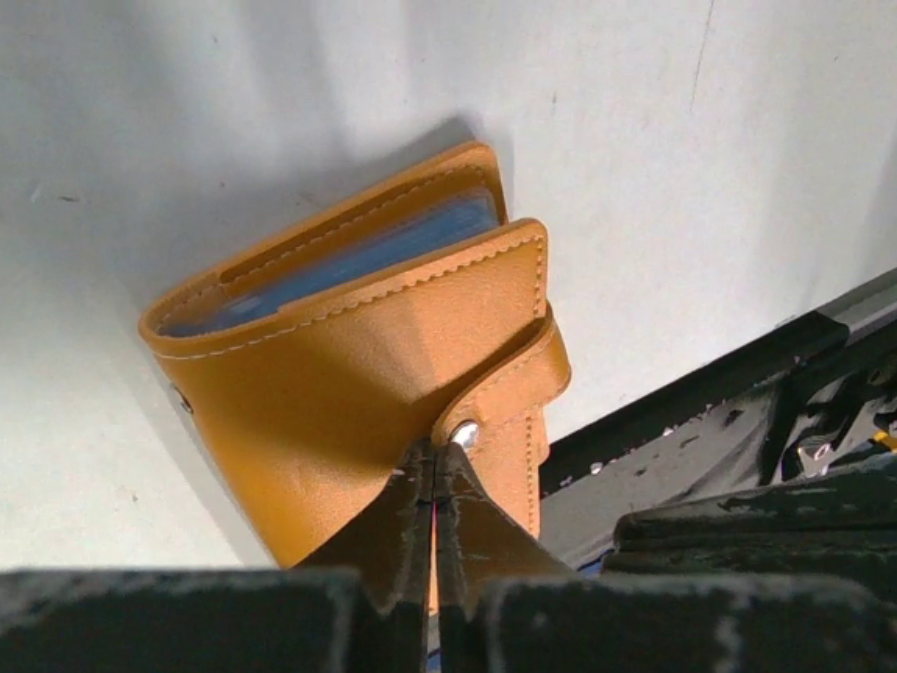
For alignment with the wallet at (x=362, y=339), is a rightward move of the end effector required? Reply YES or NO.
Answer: NO
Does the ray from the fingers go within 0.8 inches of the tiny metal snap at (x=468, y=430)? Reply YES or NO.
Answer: YES
